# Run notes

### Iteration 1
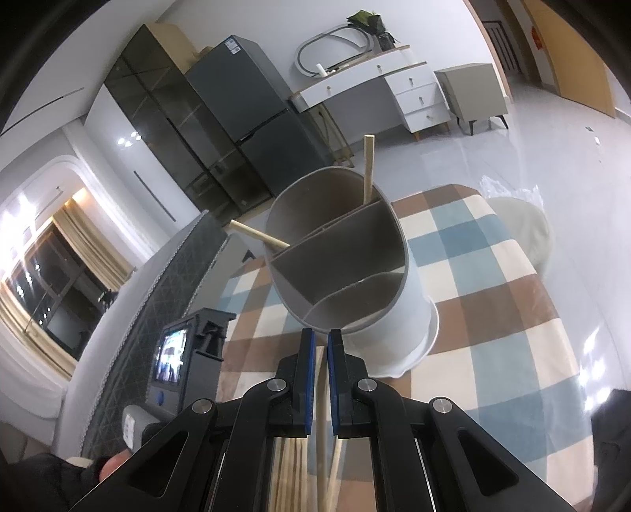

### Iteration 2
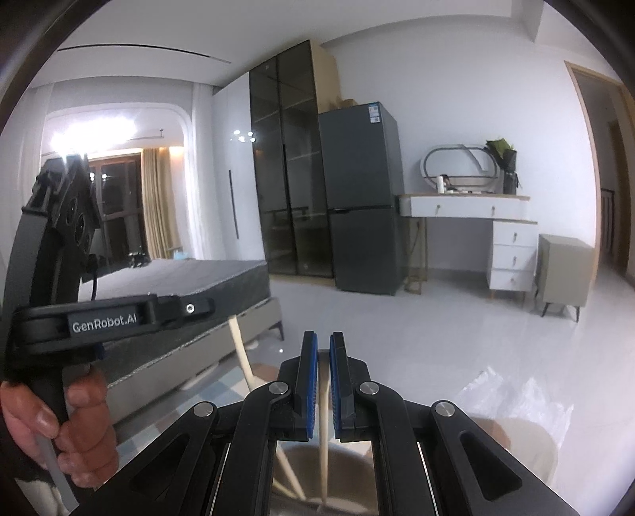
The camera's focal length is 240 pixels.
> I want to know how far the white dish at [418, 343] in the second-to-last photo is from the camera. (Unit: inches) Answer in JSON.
{"estimate_in": 8}
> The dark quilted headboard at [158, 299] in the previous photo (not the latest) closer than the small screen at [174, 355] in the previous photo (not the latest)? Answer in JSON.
{"estimate": false}
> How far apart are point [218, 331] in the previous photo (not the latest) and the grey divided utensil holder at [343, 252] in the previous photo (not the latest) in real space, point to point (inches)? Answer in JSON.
{"estimate_in": 5}
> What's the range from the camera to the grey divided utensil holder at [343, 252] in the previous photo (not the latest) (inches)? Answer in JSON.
{"estimate_in": 8}
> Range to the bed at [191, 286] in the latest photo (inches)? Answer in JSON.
{"estimate_in": 37}
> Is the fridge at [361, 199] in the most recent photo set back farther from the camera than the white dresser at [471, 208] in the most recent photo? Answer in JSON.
{"estimate": true}
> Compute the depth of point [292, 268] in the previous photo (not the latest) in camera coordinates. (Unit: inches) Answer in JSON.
{"estimate_in": 8}
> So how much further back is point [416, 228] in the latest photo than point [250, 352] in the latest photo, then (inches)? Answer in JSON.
{"estimate_in": 29}
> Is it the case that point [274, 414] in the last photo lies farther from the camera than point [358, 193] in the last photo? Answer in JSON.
{"estimate": false}
